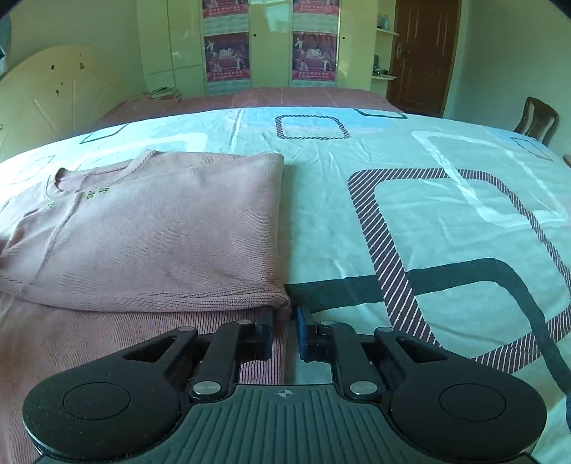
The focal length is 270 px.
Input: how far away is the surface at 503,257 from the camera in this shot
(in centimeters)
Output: It's 18.8 centimeters away.
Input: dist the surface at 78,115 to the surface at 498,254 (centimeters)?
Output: About 187.6 centimeters apart.
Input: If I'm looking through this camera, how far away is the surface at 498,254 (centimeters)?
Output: The camera is 19.1 centimeters from the surface at 498,254.
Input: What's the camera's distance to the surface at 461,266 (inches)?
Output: Roughly 7.3 inches from the viewpoint.
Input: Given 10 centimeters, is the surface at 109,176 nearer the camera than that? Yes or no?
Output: No
